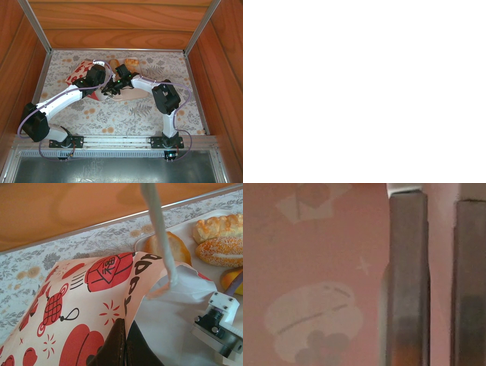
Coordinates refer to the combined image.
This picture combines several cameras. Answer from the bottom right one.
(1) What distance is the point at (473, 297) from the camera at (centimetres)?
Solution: 7.3 cm
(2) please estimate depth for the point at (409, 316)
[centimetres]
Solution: 7.4 cm
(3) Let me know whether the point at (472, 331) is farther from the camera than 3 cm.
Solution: yes
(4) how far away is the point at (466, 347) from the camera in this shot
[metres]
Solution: 0.071 m
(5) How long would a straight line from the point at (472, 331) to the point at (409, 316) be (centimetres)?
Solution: 1.3 cm
